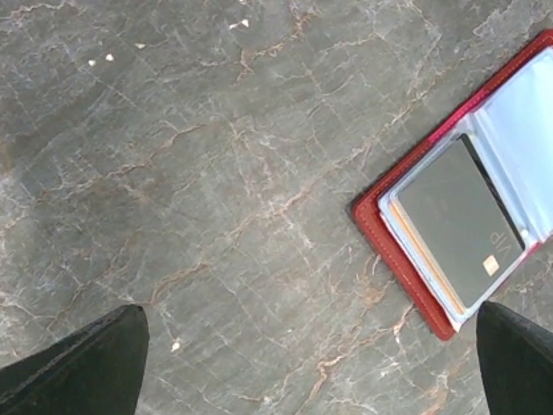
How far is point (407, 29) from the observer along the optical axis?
0.948 feet

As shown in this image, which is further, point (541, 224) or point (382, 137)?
point (541, 224)

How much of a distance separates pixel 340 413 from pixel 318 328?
5.4 centimetres

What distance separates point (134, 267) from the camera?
26.1 centimetres

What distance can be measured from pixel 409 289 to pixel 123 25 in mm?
191

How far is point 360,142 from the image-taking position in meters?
0.289

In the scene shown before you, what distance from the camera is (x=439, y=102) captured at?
0.990ft

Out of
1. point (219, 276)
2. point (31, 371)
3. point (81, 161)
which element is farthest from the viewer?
point (219, 276)

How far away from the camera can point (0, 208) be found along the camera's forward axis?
239 mm

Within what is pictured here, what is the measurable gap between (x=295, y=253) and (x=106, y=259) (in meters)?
0.089

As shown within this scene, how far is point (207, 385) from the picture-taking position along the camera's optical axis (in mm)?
282

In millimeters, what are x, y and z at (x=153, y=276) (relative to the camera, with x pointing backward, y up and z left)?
(-264, -32, 56)

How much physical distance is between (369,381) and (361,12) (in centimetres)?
19.5

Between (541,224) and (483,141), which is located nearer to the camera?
(483,141)

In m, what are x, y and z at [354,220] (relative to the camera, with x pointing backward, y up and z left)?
(-0.295, -0.007, -0.041)

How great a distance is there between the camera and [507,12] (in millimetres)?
307

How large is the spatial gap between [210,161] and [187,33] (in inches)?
2.18

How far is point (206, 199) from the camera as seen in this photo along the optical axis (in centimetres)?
26.8

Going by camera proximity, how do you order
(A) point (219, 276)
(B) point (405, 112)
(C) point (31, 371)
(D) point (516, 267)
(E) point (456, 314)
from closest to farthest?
(C) point (31, 371) → (A) point (219, 276) → (B) point (405, 112) → (E) point (456, 314) → (D) point (516, 267)

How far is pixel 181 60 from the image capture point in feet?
0.835

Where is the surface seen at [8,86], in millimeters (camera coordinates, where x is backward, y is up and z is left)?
(-234, 47, 104)

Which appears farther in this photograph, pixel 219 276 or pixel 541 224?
pixel 541 224

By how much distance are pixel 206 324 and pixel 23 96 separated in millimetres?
127
